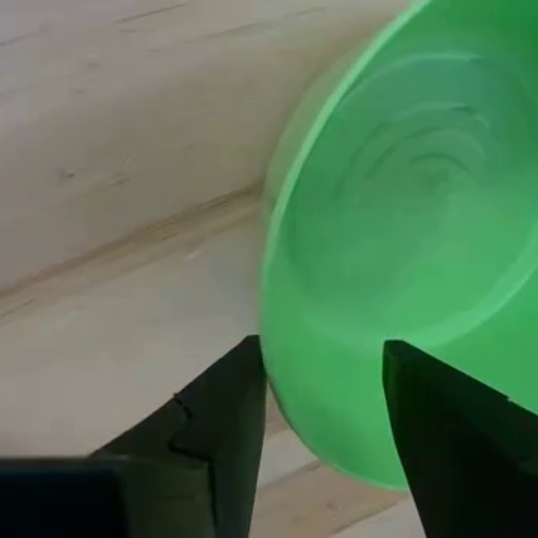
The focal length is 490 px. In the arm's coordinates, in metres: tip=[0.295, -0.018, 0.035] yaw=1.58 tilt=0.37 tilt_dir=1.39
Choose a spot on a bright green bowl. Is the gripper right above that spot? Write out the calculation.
Bright green bowl: pixel (502, 224)
Going straight down, the gripper lands at: (291, 314)
Error right in the picture ≈ 0.069 m
Error up in the picture ≈ 0.015 m
Picture right, in the arm's axes = (cos(yaw), sin(yaw)) = (cos(1.58), sin(1.58)) = (-0.009, 1.000)
Picture up, in the arm's axes = (-sin(yaw), cos(yaw)) = (-1.000, -0.009)
Move = error right * picture right + error up * picture up = 0.069 * (-0.009, 1.000) + 0.015 * (-1.000, -0.009) = (-0.016, 0.069) m
Goal = tip + move = (0.295, -0.018) + (-0.016, 0.069) = (0.279, 0.051) m
Distance to move = sqrt((-0.016)^2 + 0.069^2) = 0.071 m
Lined up (within 0.02 m)? 0.071 >= 0.02, so no
